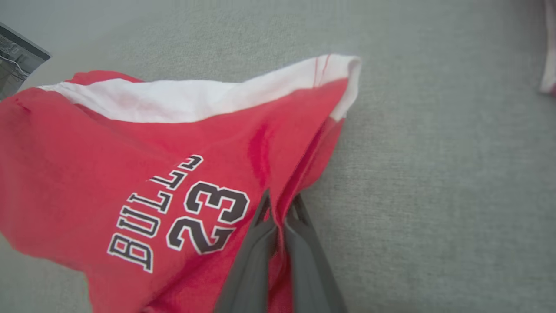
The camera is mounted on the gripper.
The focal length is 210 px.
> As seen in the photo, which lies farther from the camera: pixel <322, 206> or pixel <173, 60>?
pixel <173, 60>
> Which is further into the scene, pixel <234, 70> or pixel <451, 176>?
pixel <234, 70>
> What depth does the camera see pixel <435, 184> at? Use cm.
9.9
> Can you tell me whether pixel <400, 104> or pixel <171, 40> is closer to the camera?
pixel <400, 104>
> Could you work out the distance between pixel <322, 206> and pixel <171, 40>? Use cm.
22.9
